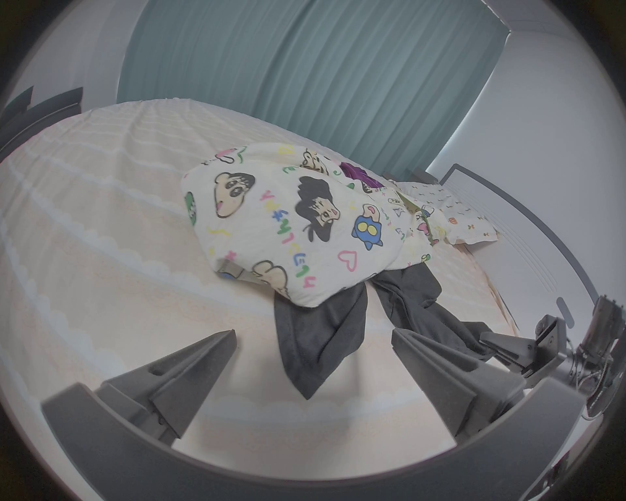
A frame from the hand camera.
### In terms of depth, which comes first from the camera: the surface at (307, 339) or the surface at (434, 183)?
surface at (307, 339)

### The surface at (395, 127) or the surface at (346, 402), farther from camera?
surface at (395, 127)

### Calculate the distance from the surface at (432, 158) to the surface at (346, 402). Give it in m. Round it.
1.93

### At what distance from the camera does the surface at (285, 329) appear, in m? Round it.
0.12

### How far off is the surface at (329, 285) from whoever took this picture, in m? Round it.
0.12

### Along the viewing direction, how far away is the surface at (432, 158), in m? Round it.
1.29

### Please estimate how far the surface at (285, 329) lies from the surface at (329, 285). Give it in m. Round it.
0.05

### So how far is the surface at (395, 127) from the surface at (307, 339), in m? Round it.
1.67

